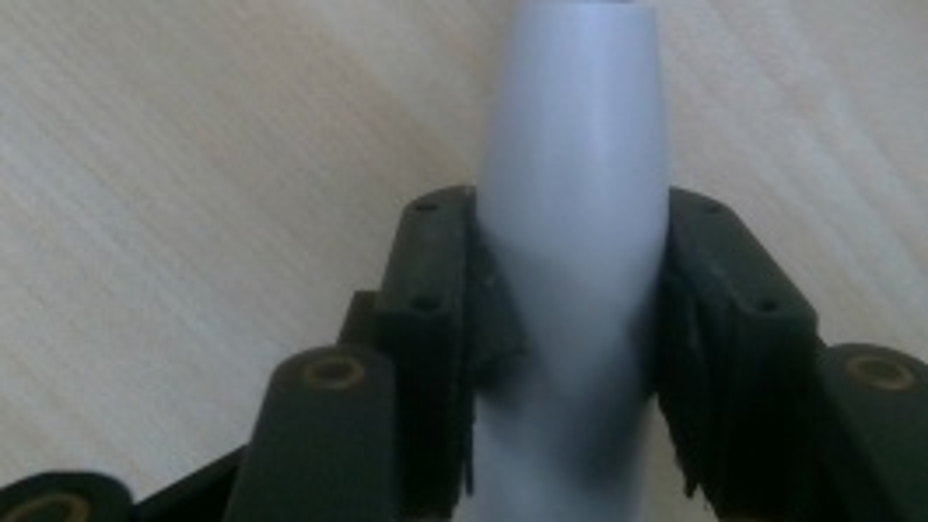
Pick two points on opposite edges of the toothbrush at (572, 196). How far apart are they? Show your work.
Real size ≈ 2.2 cm
Edges: (477, 194), (666, 199)
Size in the image = √((666 − 477)² + (199 − 194)²) = 189 px
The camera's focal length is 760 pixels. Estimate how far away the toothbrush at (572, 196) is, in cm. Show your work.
Distance from the camera = focal length × real size / size in the image = 760 × 2.2 / 189 = 8.8 cm
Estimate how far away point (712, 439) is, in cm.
7.7
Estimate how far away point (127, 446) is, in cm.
13.2
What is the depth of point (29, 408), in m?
0.131
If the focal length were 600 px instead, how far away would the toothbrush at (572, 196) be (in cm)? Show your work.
Distance from the camera = focal length × real size / size in the image = 600 × 2.2 / 189 = 7.0 cm
